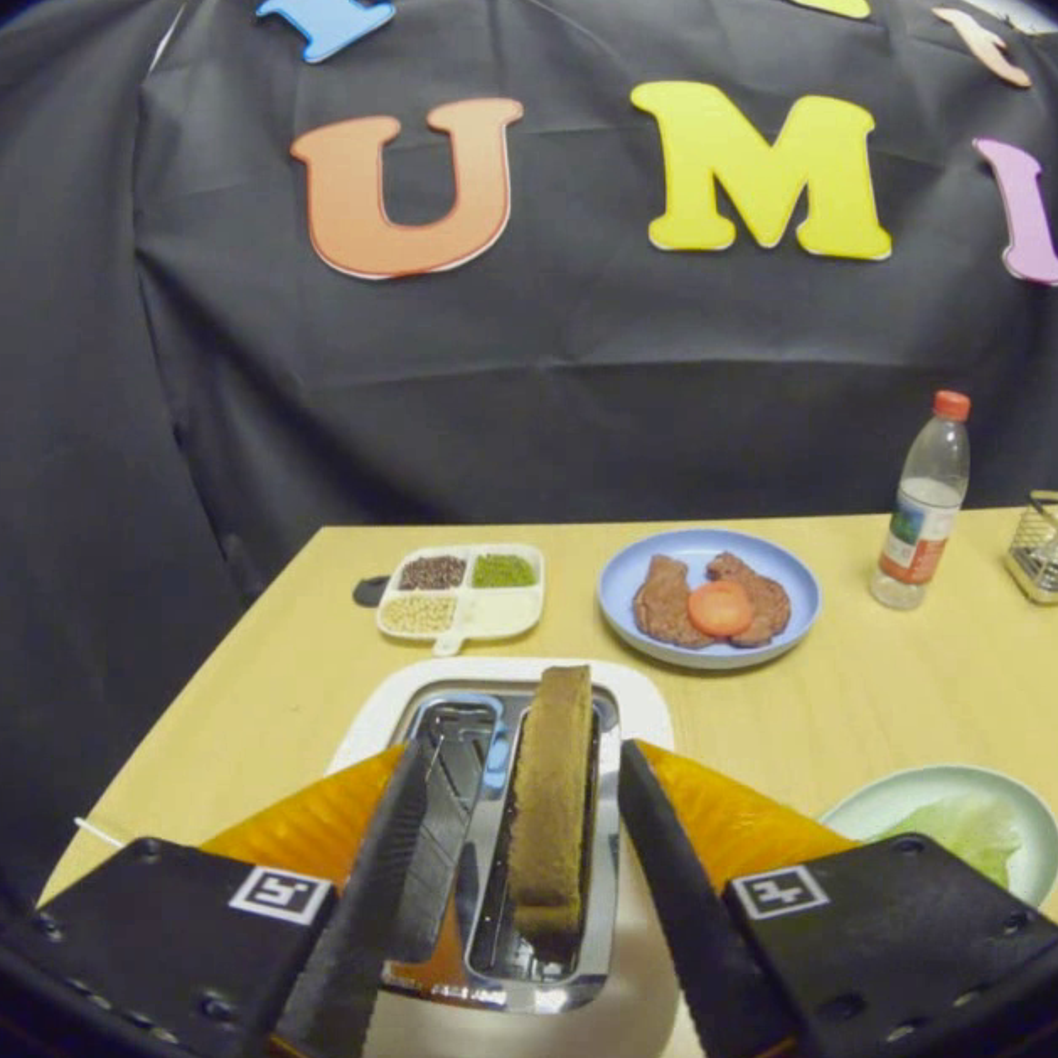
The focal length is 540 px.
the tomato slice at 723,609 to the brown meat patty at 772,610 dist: 2 in
